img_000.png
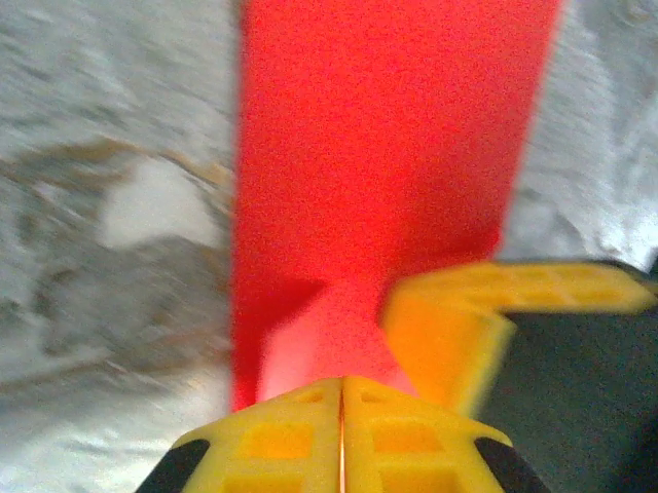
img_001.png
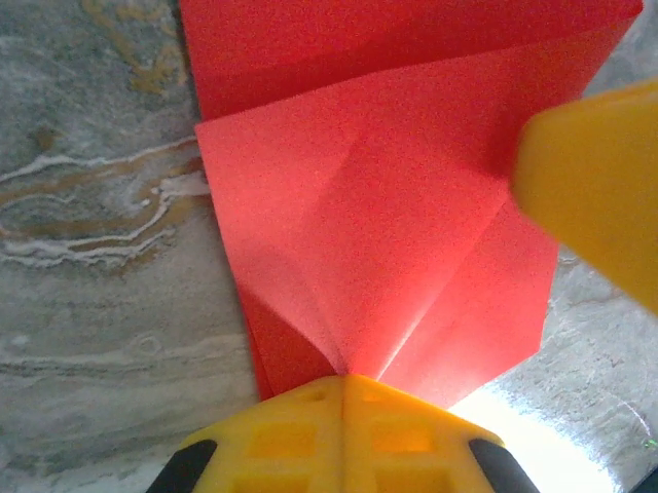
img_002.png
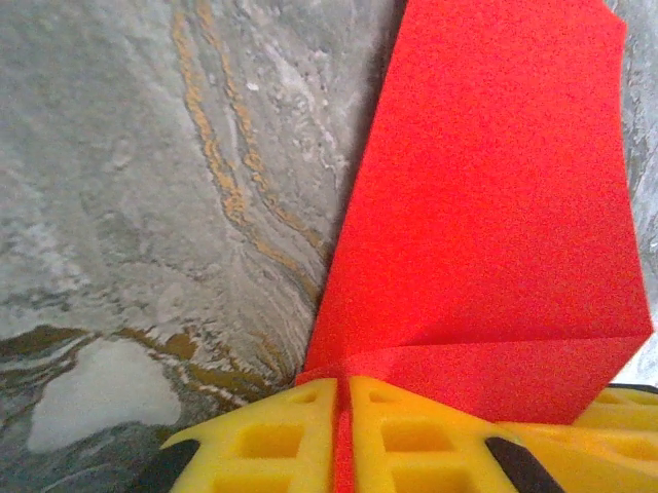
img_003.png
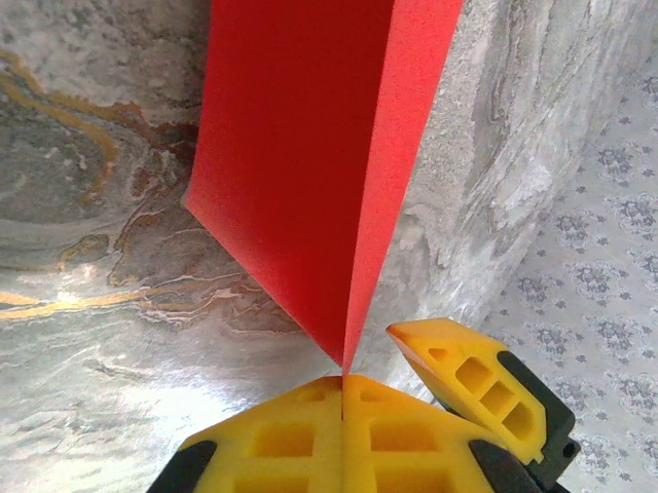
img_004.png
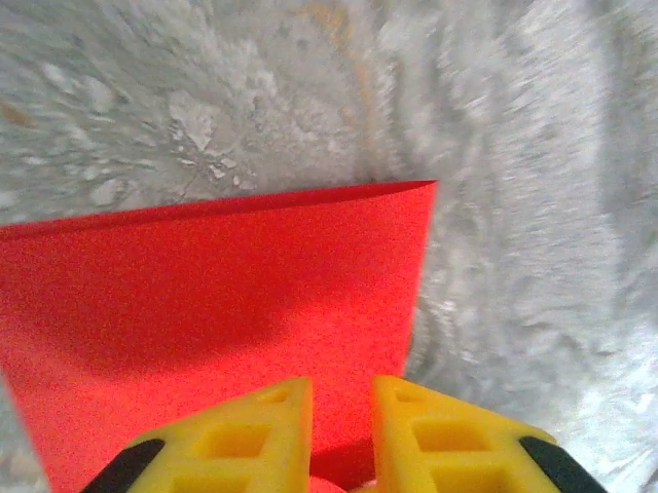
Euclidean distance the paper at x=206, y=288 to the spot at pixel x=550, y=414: 23.7 cm.
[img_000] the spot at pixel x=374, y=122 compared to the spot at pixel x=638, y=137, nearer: The spot at pixel x=374, y=122.
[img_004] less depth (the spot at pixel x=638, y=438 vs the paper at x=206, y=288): The paper at x=206, y=288.
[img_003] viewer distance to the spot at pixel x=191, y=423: 14.5 cm.
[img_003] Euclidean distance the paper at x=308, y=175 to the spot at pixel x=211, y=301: 7.1 cm.
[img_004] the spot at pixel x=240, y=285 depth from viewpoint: 9.1 cm.
